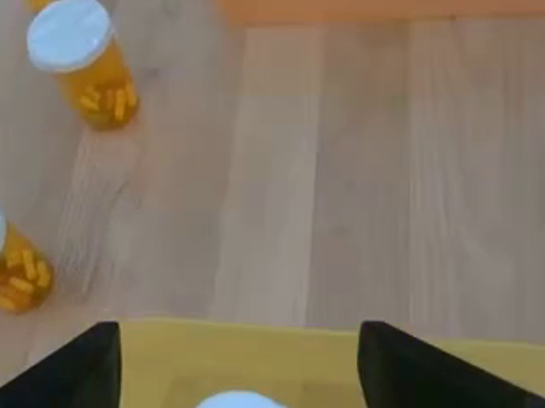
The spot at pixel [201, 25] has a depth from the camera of 0.368 metres.
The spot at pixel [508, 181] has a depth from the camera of 0.300 metres.
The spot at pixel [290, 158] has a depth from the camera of 0.318 metres.
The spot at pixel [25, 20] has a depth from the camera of 0.389 metres.
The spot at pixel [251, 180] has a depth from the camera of 0.314 metres.
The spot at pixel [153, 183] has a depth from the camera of 0.319 metres.
